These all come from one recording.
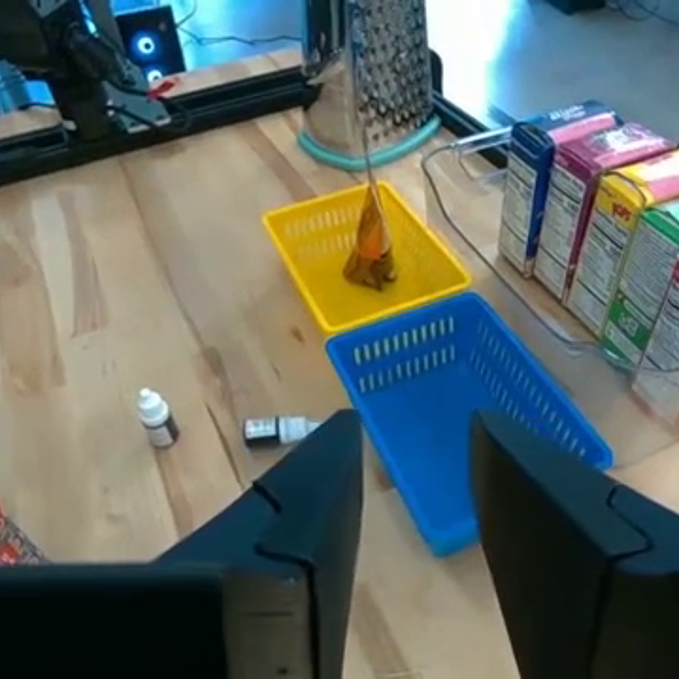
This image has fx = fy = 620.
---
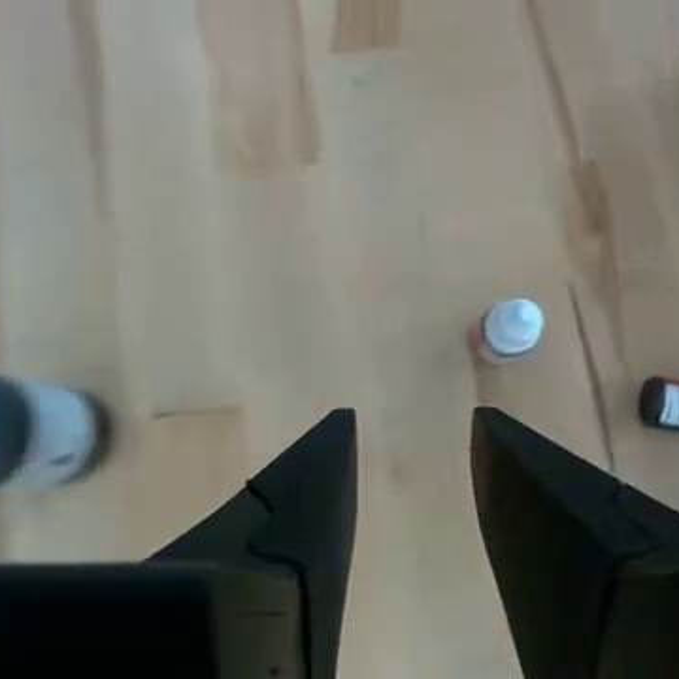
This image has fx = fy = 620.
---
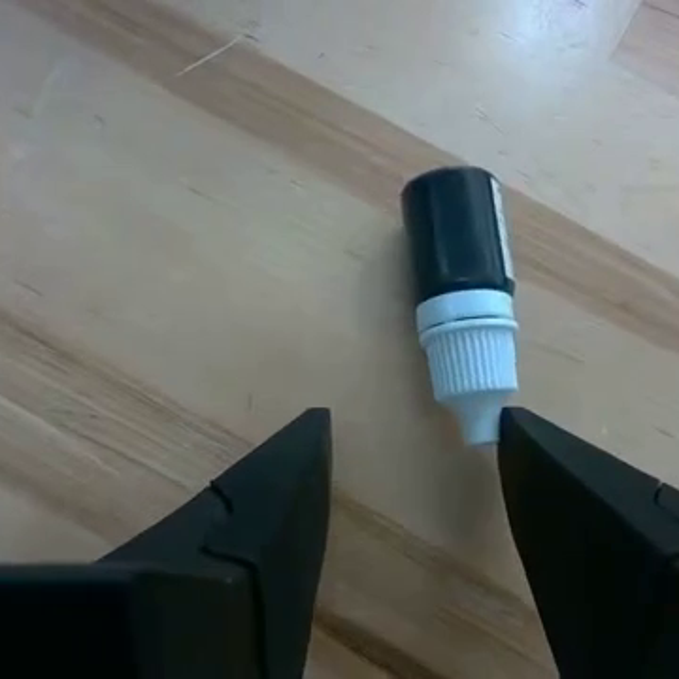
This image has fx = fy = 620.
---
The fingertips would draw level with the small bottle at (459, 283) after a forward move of 0.2 inches.
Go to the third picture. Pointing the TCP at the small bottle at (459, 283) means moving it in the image up.
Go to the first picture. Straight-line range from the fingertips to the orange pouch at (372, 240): 15.1 inches.
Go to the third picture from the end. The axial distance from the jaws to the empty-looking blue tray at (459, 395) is 11.5 inches.
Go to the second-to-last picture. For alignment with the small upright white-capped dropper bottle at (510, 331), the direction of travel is right.
